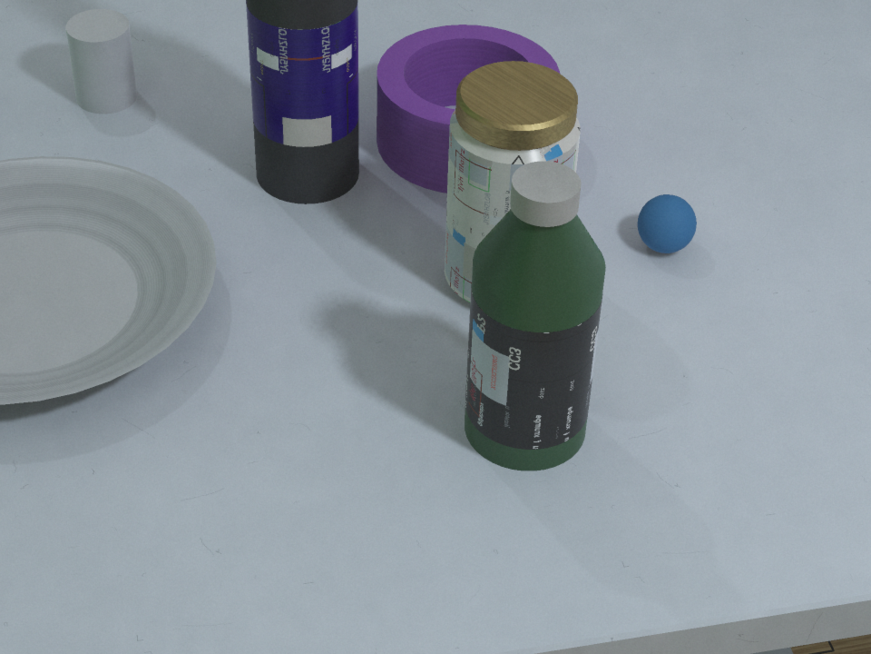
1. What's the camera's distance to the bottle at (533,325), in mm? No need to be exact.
~723mm
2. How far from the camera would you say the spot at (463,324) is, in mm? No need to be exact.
~863mm
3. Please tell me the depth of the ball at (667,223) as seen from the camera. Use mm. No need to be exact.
~889mm
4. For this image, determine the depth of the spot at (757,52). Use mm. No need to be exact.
~1068mm
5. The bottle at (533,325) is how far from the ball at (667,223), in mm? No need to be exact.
~193mm
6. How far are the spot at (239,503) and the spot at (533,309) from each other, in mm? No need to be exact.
~169mm
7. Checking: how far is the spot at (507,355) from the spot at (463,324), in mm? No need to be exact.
~126mm
